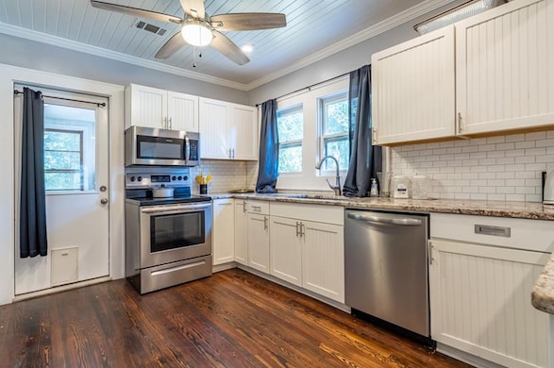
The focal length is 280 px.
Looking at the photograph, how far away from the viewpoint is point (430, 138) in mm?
2148

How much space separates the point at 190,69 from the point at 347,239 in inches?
119

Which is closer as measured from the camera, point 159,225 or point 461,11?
point 461,11

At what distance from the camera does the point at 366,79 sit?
275 centimetres

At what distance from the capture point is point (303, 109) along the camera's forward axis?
11.7 ft

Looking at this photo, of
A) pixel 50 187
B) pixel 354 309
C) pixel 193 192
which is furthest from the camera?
pixel 193 192

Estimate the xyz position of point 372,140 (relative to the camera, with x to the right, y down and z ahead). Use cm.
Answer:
(86, -40, 257)

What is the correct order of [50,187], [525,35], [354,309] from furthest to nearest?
[50,187], [354,309], [525,35]

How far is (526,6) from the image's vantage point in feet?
5.61

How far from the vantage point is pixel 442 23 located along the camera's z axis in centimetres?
208

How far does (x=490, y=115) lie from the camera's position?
73.8 inches

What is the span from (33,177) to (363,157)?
313 centimetres

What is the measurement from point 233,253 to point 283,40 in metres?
2.54

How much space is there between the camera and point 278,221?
291 cm

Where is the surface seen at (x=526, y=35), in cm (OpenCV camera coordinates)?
(151, -90, 172)

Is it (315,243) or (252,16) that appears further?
(315,243)

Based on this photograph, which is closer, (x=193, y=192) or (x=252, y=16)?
(x=252, y=16)

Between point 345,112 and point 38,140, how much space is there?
10.3 ft

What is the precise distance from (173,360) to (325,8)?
2912 mm

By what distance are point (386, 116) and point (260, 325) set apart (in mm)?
1963

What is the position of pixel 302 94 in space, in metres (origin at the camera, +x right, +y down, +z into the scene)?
(0.32, -1.14, 3.57)

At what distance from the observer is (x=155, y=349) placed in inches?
73.4

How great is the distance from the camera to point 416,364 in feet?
5.66
